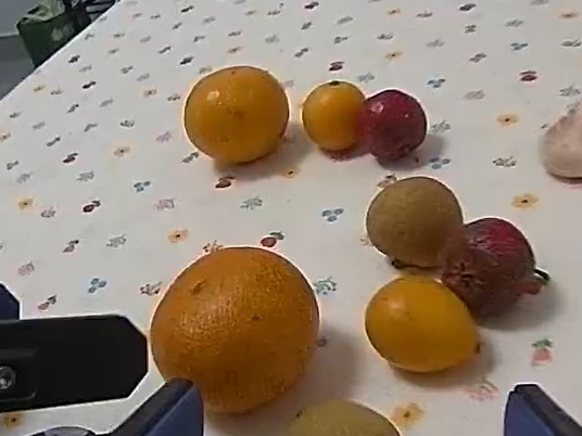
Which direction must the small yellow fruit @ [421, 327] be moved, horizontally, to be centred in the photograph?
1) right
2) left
2
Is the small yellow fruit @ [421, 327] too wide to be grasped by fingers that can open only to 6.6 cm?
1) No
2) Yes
1
